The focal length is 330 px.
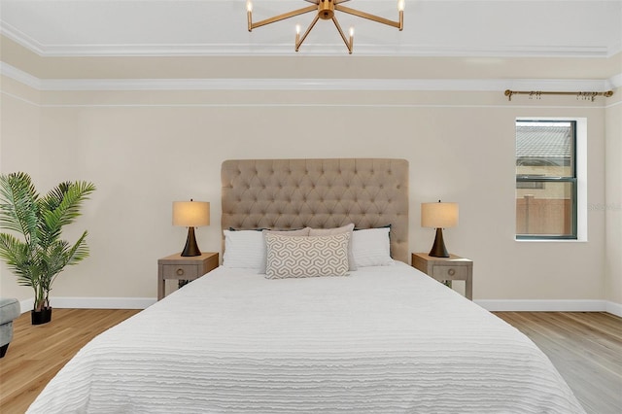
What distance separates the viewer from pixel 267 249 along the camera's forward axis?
278 cm

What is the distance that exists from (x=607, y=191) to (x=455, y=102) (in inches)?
76.3

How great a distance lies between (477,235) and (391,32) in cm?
230

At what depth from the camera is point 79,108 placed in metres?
3.75

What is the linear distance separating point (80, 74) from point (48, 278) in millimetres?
2137

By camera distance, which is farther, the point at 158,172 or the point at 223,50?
the point at 158,172

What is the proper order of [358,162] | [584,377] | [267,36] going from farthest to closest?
1. [358,162]
2. [267,36]
3. [584,377]

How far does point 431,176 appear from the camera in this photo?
3693mm

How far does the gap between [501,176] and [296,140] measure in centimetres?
230

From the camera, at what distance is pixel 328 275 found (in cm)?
258

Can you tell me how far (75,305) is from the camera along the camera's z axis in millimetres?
3713

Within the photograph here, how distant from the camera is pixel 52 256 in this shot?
128 inches

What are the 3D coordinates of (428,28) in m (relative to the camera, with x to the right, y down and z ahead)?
(0.96, -1.47, 2.75)

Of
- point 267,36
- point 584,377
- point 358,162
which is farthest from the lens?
point 358,162

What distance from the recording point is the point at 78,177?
3752 mm

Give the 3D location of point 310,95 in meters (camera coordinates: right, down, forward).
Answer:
(-0.01, -1.23, 3.70)

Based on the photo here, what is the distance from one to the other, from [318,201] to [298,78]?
1.36 m

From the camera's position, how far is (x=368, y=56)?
311 cm

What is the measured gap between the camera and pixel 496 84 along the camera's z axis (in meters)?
3.66

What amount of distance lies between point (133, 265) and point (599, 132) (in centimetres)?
538

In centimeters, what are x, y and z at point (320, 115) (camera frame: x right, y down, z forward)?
(10, -102, 371)
